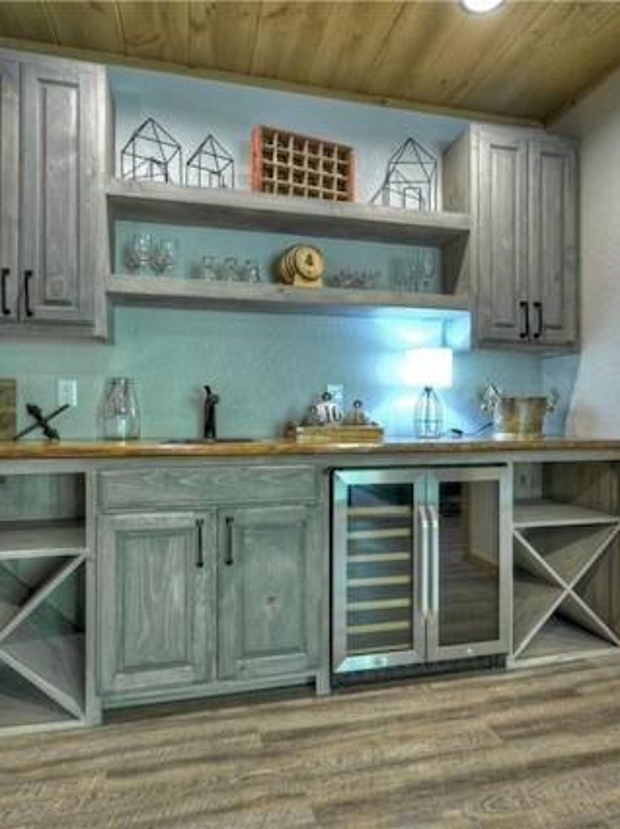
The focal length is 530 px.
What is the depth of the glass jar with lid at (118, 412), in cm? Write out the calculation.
Edges: (119, 376), (119, 441)
Physical size ≈ 27.9 cm
Apparent size = 441 - 376 = 65 px
Distance from the camera = focal length · physical size / apparent size = 530 · 27.9 / 65 = 227.5 cm
